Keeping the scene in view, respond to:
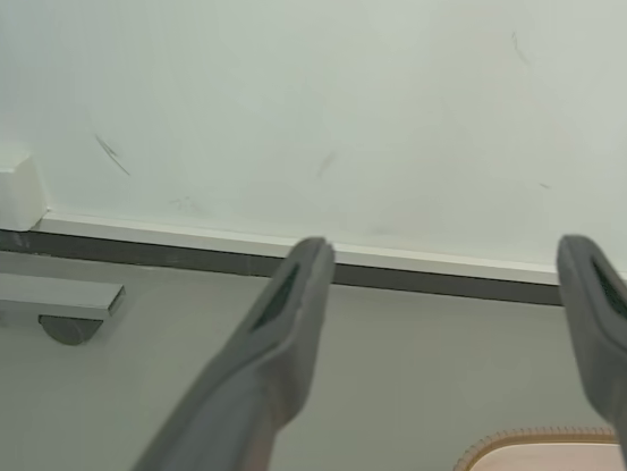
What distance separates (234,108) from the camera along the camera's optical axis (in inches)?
26.52

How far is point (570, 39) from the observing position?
21.39 inches

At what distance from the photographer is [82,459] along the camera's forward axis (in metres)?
0.614

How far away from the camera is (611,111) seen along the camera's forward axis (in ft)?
1.903

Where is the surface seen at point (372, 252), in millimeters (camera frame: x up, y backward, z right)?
(-23, -756, 82)

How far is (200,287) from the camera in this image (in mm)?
803

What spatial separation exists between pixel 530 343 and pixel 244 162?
44.2 cm

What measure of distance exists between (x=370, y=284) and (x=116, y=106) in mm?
392

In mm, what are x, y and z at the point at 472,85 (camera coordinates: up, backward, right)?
(170, -598, 178)

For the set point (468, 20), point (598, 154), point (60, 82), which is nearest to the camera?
point (468, 20)

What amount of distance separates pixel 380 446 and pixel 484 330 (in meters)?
0.224

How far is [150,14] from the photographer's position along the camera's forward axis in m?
0.625

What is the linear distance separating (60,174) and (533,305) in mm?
660

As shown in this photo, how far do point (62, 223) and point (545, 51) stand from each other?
65.5 cm

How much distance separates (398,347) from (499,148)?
28.5cm

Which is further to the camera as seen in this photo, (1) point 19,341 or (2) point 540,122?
(1) point 19,341

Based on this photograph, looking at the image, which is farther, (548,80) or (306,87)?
(306,87)

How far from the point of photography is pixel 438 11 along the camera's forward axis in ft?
1.830

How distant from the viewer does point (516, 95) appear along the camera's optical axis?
593mm

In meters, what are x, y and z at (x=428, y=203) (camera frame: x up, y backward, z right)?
(0.041, -0.702, 0.148)

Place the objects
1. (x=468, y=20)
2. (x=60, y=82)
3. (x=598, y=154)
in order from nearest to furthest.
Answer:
(x=468, y=20)
(x=598, y=154)
(x=60, y=82)

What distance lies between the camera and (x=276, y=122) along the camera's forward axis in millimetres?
674

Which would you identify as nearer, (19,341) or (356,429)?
(356,429)
